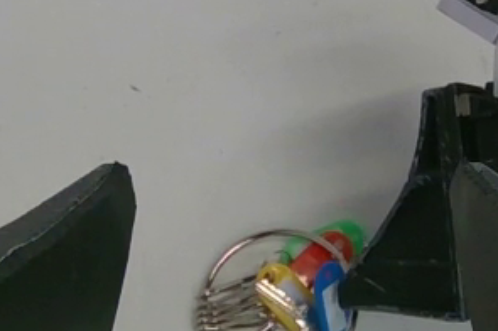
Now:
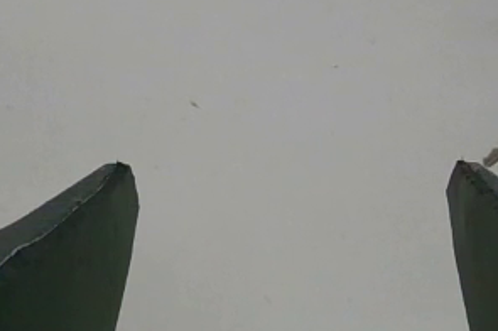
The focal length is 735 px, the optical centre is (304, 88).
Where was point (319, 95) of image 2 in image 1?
[264, 64]
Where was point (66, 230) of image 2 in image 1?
on the gripper
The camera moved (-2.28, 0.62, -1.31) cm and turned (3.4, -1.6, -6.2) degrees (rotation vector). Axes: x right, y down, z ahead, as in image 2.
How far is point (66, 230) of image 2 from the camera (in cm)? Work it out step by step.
Match in image 1: it moves with the camera, so can't triangulate
Depth by eye ≈ 10.4 cm
